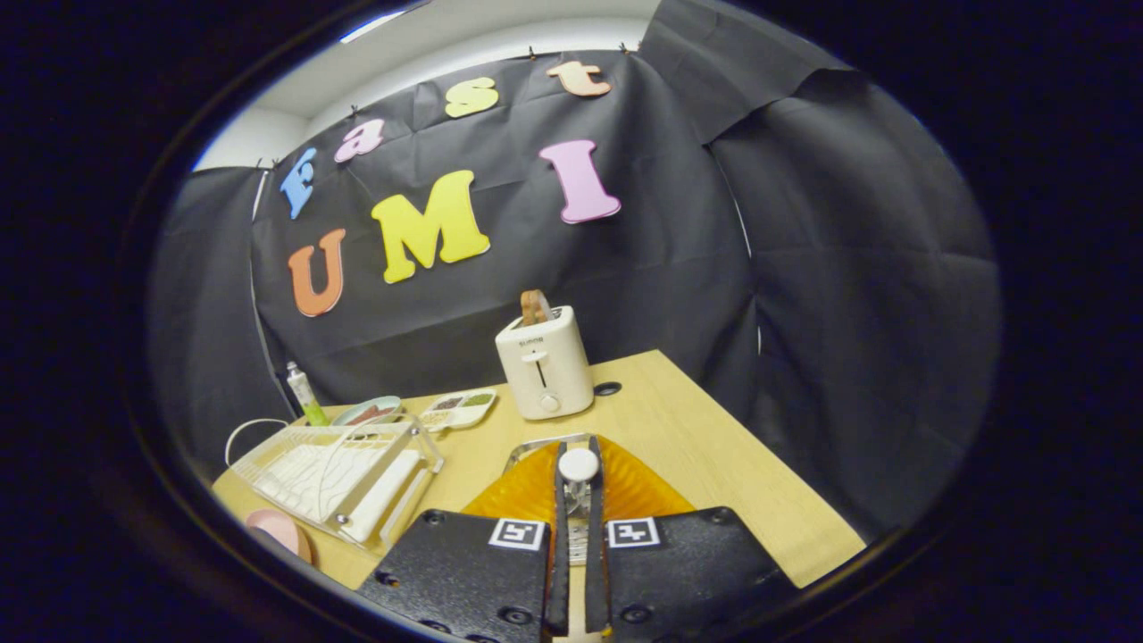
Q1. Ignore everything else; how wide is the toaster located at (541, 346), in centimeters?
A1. Just about 12.7 cm.

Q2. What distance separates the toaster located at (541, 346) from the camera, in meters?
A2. Close to 0.405 m.

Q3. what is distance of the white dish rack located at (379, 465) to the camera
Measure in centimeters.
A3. 22.4 cm.

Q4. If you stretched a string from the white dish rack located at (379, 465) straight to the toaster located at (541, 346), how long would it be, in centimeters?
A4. My estimate is 28.8 cm.

